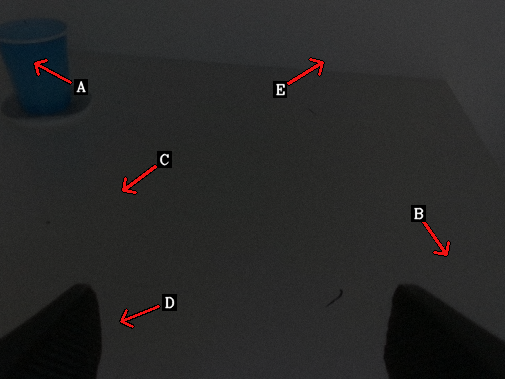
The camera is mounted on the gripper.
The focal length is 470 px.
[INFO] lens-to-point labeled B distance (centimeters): 34.3
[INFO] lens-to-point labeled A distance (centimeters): 43.6
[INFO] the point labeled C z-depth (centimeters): 38.0
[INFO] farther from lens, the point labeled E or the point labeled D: point labeled E
